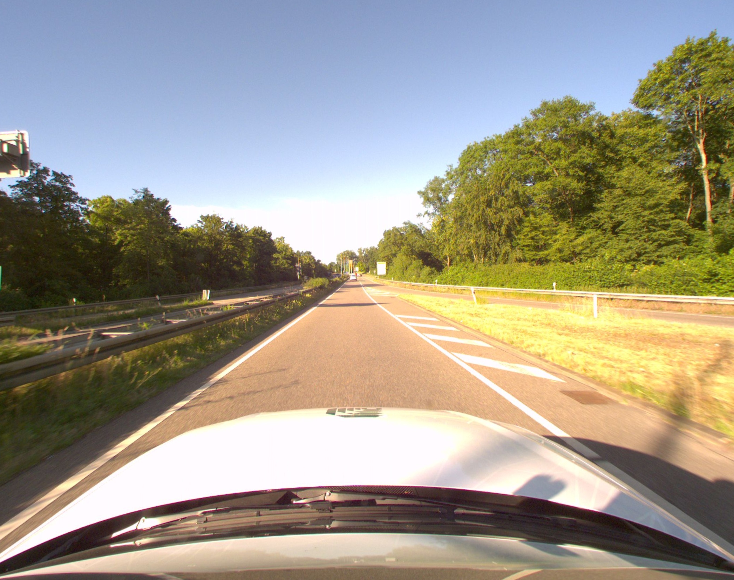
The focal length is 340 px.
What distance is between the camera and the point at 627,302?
1970 cm

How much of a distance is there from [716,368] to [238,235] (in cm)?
6595

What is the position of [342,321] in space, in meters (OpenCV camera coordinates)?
(-0.91, 1.11, 12.33)

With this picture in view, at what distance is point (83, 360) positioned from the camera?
439cm

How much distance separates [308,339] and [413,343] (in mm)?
2622

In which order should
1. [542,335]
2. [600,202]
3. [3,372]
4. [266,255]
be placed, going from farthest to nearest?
[266,255]
[600,202]
[542,335]
[3,372]

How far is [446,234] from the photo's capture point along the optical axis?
70935 millimetres

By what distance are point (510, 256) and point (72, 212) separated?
176ft

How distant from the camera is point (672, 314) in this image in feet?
51.9

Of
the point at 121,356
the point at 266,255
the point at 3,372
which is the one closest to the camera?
the point at 3,372

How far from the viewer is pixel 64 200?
4070 cm

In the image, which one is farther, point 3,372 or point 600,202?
point 600,202

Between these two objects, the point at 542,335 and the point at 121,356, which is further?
the point at 542,335

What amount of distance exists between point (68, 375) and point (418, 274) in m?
55.5

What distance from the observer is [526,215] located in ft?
141

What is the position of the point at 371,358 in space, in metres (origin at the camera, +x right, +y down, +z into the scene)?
(0.06, 1.30, 6.58)

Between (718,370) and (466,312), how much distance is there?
8.45 meters

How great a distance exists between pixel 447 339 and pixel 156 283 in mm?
37399

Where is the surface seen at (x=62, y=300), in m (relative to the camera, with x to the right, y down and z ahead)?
(-24.43, 0.84, 25.94)

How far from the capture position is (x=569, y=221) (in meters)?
42.4

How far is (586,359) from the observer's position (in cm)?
634

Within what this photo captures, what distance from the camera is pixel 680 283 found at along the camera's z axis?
754 inches

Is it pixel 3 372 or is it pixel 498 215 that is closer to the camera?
pixel 3 372
